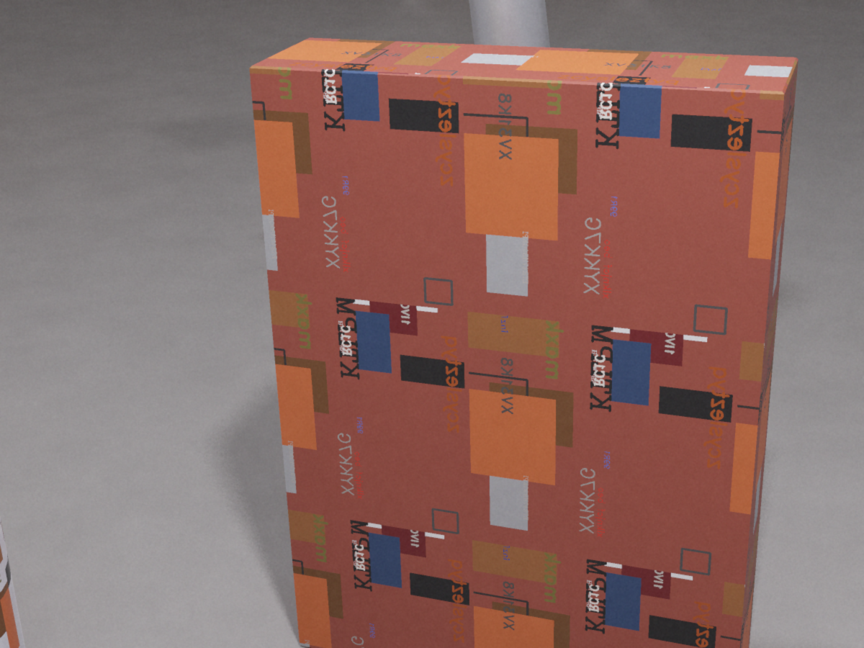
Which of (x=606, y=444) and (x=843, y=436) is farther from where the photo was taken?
(x=843, y=436)

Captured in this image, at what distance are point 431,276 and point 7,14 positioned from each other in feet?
6.283

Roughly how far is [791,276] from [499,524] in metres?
0.549

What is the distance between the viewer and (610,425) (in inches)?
20.10

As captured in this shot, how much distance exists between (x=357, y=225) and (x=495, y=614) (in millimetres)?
183

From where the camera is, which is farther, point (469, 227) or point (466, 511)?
point (466, 511)

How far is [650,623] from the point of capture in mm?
541

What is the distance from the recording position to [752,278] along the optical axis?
46.8cm

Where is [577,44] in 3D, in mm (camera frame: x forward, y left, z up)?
(1847, -208, 399)

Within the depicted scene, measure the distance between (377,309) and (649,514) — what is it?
0.137m

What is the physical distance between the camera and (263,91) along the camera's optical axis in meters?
0.503

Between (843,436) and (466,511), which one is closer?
(466,511)

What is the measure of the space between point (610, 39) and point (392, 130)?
144.2 centimetres

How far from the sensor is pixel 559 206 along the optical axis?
1.580 ft

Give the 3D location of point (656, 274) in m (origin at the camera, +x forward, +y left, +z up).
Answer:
(0.480, -0.083, 0.018)

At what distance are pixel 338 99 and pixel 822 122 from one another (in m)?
1.054

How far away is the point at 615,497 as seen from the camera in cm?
52.3

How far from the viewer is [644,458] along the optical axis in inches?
20.13

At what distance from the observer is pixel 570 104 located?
465 mm

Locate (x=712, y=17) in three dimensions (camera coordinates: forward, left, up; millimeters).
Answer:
(1998, -432, 472)

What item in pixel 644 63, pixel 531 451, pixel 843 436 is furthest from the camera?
pixel 843 436

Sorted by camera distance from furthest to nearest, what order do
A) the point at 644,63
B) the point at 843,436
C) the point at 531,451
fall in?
the point at 843,436 → the point at 531,451 → the point at 644,63

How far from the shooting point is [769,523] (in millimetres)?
697
